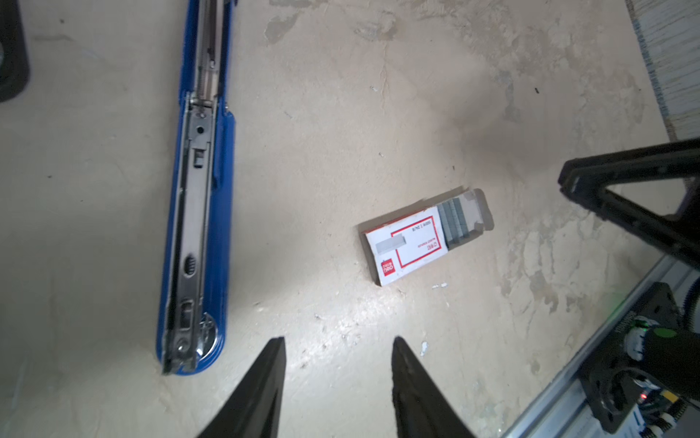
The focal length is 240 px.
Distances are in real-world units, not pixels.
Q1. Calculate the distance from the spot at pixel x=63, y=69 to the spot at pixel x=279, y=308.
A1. 18.5cm

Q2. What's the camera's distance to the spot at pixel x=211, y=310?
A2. 14.8cm

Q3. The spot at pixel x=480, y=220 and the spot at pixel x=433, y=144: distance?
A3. 7.9cm

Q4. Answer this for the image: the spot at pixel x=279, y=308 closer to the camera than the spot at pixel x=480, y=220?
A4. yes

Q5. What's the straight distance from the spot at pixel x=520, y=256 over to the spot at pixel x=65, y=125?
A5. 36.9cm

